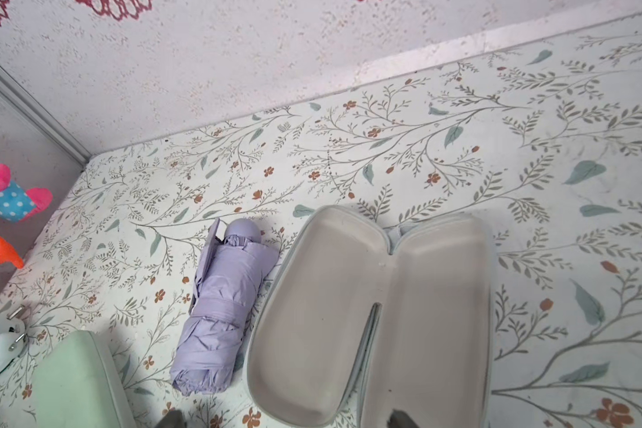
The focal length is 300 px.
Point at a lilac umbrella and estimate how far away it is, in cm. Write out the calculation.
Pixel: (237, 262)
Edge pixels: (193, 392), (251, 221)
Apparent size = √((251 - 193)² + (392 - 221)²) = 181 px
Actual size ≈ 17.1 cm
Distance = focal length · actual size / apparent size = 300 · 17.1 / 181 = 28.3 cm
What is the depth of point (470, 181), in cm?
29.9
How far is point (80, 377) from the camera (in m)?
0.306
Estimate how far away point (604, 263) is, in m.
0.222
